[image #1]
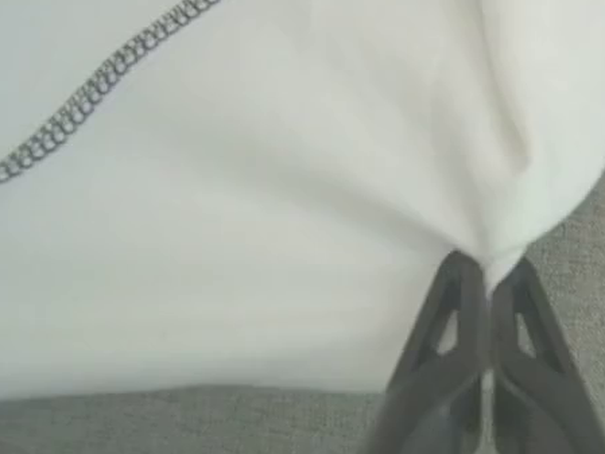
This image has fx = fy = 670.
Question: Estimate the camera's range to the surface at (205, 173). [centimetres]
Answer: 17.3 cm

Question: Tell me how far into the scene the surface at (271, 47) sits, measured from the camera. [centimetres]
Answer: 17.6 cm

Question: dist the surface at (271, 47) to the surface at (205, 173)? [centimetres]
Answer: 3.6 cm

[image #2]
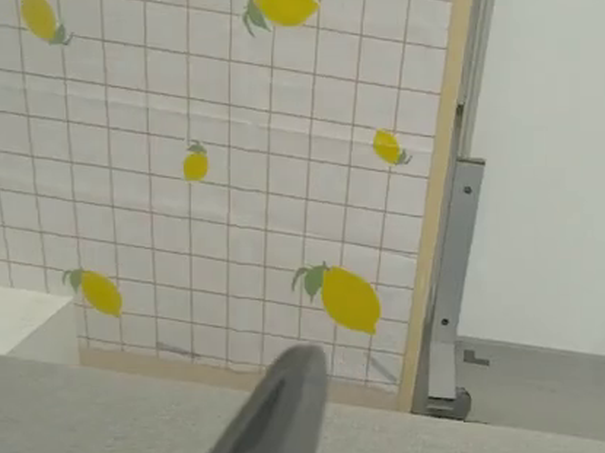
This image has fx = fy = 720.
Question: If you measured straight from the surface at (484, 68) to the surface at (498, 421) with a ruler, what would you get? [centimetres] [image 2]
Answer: 51.3 cm

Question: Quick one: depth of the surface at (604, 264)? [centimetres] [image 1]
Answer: 15.0 cm

